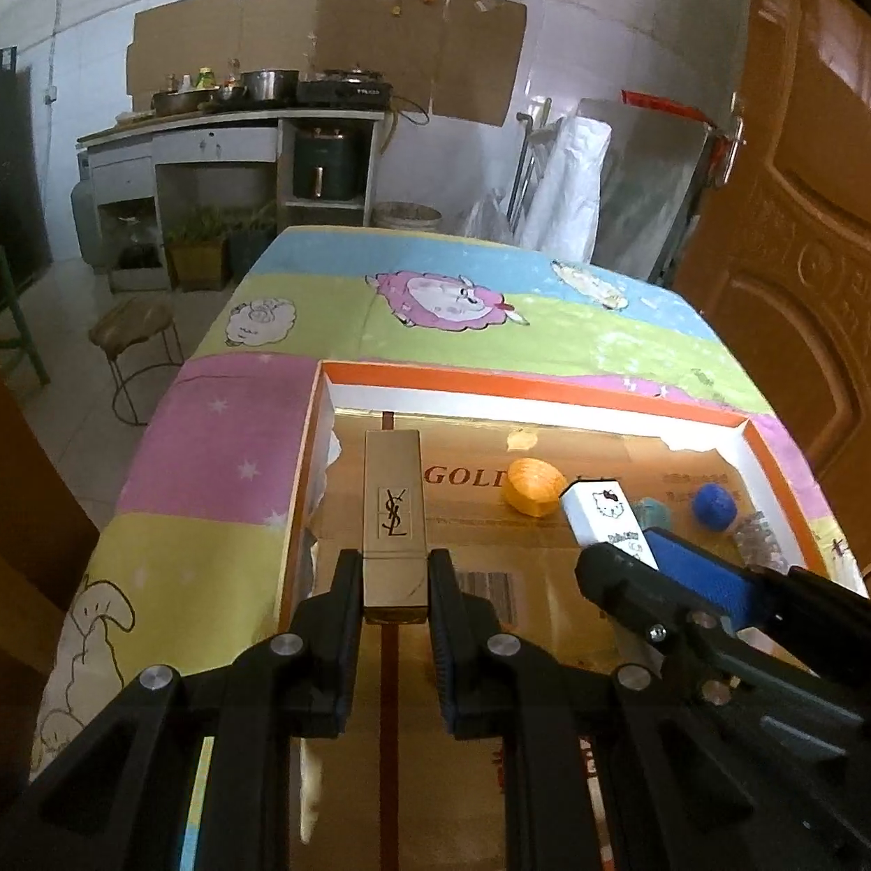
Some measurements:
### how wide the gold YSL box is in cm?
1.7 centimetres

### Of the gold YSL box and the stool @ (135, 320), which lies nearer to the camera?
the gold YSL box

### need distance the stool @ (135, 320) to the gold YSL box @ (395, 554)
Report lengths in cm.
110.2 centimetres

